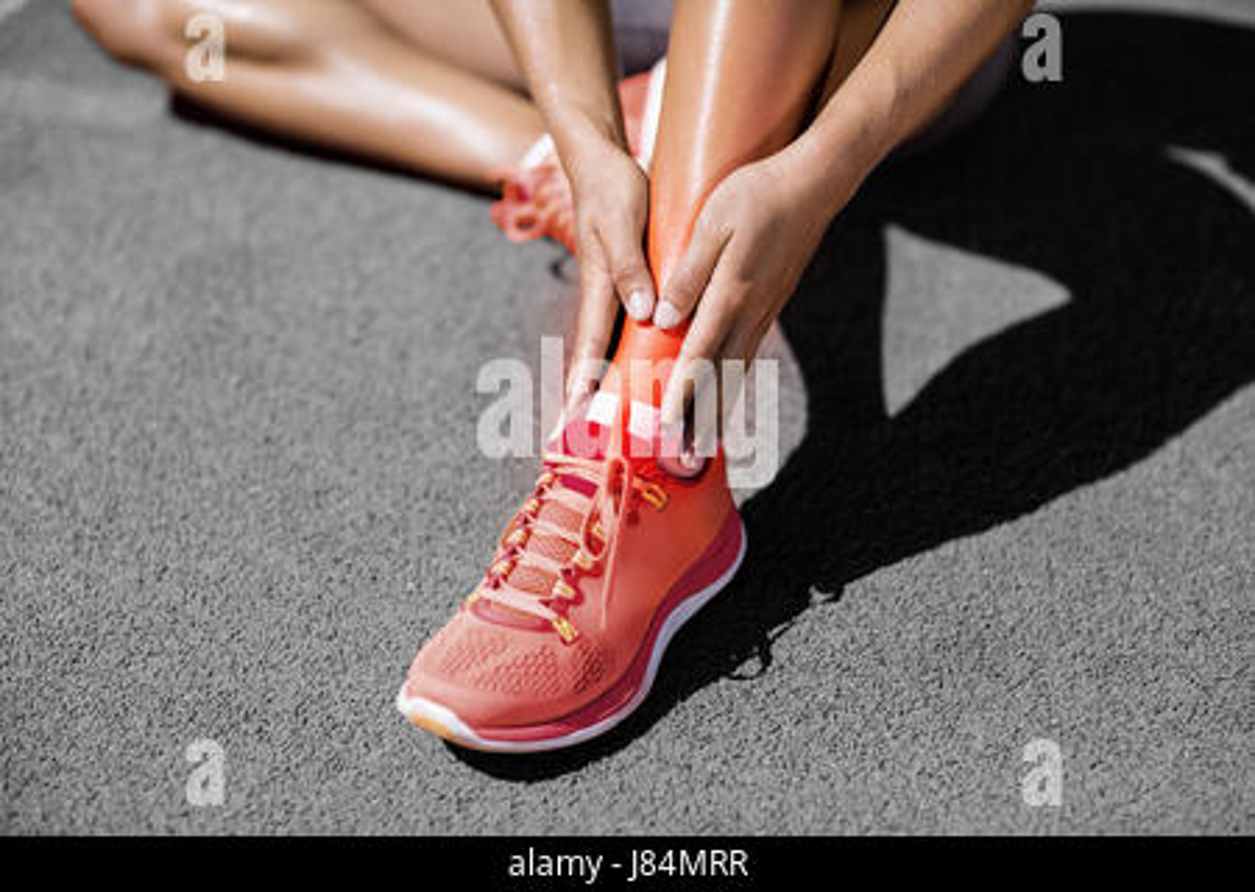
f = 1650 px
> How far off is the white sole near (584, 734) from whoever took this picture?
36.4in
> What's the depth to the surface at (548, 20)?
40.3in
> What distance is the surface at (542, 372) from the camera at?
46.0in
> distance from camera to the surface at (1172, 349)?
46.7in
> In this image, is the surface at (966, 611) over 60in away from the camera? Yes or no?
no
